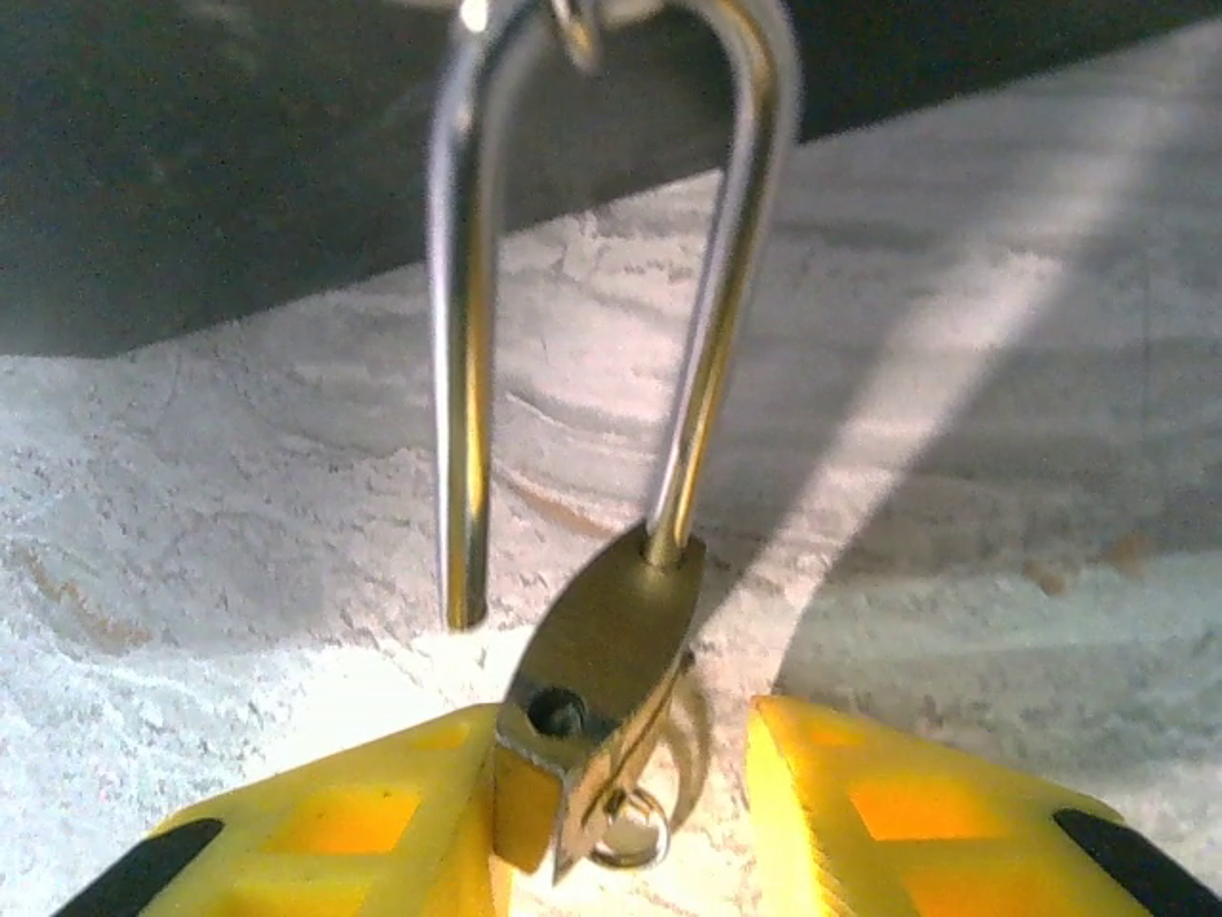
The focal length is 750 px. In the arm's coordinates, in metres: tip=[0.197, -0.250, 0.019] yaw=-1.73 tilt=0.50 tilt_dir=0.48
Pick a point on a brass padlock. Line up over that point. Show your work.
Brass padlock: at (608, 640)
Going straight down, the gripper lands at: (631, 741)
Error right in the picture ~ 0.002 m
Error up in the picture ~ 0.018 m
Picture right, in the arm's axes = (cos(yaw), sin(yaw)) = (cos(-1.73), sin(-1.73)) = (-0.159, -0.987)
Picture up, in the arm's axes = (-sin(yaw), cos(yaw)) = (0.987, -0.159)
Move = error right * picture right + error up * picture up = 0.002 * (-0.159, -0.987) + 0.018 * (0.987, -0.159) = (0.017, -0.005) m
Target = tip + move = (0.197, -0.250) + (0.017, -0.005) = (0.214, -0.255) m
Distance to move = sqrt(0.017**2 + (-0.005)**2) = 0.018 m
Lined up already (within 0.02 m)? 0.018 < 0.02, so yes
